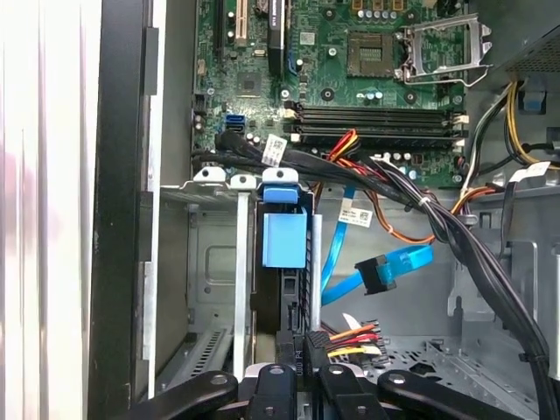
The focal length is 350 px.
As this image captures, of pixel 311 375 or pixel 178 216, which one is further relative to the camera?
pixel 178 216

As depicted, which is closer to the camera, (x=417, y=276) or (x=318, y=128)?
(x=318, y=128)

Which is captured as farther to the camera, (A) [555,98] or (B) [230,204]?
(A) [555,98]

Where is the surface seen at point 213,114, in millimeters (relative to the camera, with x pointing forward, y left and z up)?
(311, 57, 89)

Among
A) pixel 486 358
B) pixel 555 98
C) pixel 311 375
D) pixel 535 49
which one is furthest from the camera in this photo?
pixel 555 98

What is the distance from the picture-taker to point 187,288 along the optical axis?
31.9cm

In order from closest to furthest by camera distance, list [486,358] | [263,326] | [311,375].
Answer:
[311,375] → [263,326] → [486,358]

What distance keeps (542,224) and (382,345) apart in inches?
5.13

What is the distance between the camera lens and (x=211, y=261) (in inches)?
12.64

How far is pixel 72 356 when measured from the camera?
32.4cm

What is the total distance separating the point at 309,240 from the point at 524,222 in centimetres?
16.0

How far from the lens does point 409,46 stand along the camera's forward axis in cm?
30.9

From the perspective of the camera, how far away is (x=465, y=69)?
0.960ft

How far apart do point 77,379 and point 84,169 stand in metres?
0.199

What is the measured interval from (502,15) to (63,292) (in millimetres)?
451

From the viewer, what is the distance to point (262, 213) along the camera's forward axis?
174 mm

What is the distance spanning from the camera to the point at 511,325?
19.9 cm

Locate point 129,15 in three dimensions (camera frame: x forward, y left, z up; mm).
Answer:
(153, 66, 88)

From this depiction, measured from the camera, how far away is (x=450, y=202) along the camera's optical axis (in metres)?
0.317

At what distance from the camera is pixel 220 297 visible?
0.320 meters

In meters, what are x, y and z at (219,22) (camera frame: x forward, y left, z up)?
(0.303, 0.052, 0.168)

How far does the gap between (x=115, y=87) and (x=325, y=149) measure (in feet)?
0.627

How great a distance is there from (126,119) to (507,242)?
0.262 m
